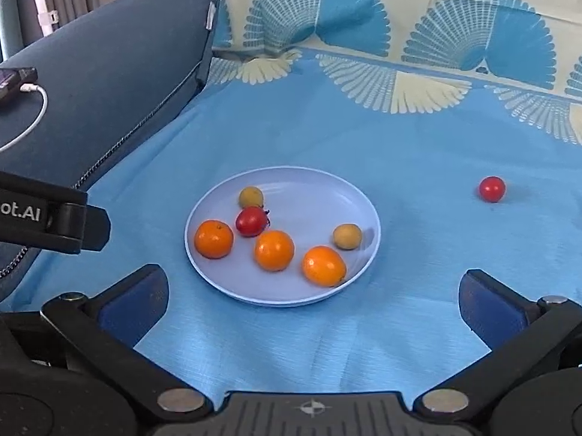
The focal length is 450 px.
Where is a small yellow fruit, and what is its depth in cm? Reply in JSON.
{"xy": [347, 238], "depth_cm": 44.0}
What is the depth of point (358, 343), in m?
0.36
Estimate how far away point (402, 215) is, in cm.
49.1
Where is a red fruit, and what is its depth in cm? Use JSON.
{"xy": [254, 219], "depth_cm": 45.3}
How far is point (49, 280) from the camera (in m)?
0.39
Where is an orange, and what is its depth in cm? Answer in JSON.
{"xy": [324, 267], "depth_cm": 39.8}
